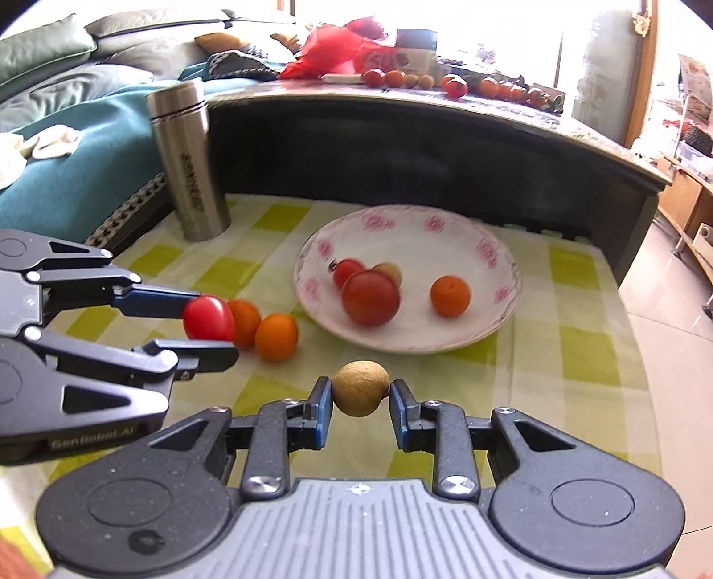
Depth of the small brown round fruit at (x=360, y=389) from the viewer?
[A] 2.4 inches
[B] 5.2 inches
B
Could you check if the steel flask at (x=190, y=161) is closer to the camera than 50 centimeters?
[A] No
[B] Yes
B
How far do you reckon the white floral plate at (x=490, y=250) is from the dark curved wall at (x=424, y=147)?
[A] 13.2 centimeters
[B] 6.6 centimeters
A
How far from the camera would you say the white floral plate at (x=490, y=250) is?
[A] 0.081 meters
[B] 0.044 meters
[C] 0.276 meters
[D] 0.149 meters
C
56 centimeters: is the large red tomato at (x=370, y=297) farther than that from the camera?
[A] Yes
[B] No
B
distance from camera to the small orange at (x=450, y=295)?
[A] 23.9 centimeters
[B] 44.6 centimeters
A
